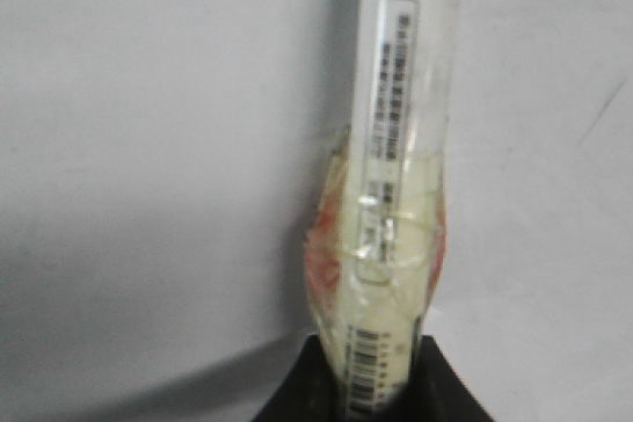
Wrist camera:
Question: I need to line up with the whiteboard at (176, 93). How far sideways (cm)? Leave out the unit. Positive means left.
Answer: +3

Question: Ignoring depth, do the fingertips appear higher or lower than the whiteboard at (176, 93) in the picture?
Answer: lower

